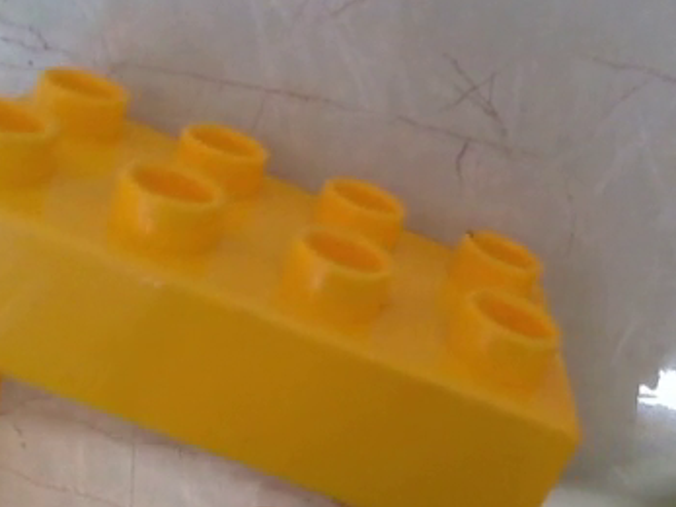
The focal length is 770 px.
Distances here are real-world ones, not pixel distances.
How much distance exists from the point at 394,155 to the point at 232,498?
2.15 inches

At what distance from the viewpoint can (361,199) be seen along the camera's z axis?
0.267 ft

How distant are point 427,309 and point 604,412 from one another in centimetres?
3.9

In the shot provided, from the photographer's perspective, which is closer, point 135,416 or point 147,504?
point 135,416

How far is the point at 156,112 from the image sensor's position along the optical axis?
0.298 ft

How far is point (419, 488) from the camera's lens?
2.53 inches

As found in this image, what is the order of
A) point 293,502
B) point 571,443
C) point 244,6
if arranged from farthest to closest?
1. point 293,502
2. point 244,6
3. point 571,443

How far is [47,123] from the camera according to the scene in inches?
2.61

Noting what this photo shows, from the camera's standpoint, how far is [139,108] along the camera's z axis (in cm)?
9.1

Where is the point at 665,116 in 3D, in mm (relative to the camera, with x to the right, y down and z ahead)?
(36, -15, 82)

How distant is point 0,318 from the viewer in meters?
0.063

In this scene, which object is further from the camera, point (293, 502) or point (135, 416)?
point (293, 502)

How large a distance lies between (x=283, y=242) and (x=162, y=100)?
1.16 inches

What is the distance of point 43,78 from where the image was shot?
3.01 inches

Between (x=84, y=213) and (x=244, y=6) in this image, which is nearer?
(x=84, y=213)

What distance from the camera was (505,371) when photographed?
62 mm

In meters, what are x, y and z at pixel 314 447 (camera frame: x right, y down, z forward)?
(-0.002, 0.016, 0.064)

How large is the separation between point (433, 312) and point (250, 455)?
2.0 centimetres

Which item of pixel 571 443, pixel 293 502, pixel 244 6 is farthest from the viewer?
pixel 293 502

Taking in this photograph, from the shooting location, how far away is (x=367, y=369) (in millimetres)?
60

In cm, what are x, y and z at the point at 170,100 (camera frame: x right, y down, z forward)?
(-1.9, -1.8, 9.0)

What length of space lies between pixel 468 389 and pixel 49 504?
0.263 ft
